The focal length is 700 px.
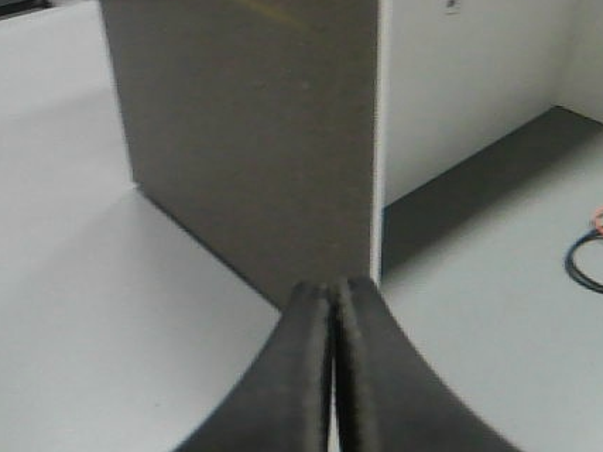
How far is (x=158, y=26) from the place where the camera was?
126.9cm

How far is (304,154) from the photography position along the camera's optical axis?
3.600 ft

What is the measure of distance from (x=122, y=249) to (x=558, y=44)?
1.25 metres

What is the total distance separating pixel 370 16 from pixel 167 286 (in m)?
0.78

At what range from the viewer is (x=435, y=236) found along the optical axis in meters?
1.55

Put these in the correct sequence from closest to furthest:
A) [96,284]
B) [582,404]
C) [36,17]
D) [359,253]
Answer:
1. [359,253]
2. [582,404]
3. [96,284]
4. [36,17]

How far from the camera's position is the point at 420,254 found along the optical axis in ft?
4.93

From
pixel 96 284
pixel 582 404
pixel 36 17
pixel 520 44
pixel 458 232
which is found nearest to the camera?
pixel 582 404

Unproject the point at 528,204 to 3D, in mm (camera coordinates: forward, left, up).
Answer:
(1640, -538, 51)

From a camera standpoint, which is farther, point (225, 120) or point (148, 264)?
point (148, 264)

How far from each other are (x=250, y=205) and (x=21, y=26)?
1627 millimetres

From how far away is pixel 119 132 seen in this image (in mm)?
1906

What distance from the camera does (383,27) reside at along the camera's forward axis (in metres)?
0.86

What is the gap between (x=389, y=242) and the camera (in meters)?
1.53

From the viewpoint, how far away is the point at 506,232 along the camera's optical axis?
61.43 inches

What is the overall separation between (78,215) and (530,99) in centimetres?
120.9

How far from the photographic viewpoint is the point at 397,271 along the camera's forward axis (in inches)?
57.61

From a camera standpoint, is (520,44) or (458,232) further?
(520,44)

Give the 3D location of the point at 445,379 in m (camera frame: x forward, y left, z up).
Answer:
(1.246, -0.251, -0.265)

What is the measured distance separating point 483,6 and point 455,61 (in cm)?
13.8

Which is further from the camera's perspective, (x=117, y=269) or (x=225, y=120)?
(x=117, y=269)

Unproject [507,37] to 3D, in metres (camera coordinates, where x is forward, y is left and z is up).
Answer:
(1.649, -0.502, 0.458)

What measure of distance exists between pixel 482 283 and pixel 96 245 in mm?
818
